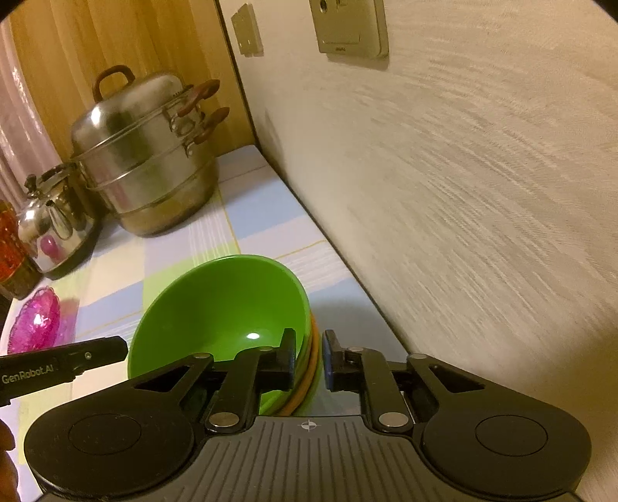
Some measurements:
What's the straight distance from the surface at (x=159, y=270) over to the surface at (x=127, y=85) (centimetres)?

34.7 cm

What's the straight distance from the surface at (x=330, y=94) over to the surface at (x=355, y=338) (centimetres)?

23.8 cm

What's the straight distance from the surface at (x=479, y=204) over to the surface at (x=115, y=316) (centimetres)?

49.2 cm

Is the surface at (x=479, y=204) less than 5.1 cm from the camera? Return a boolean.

False

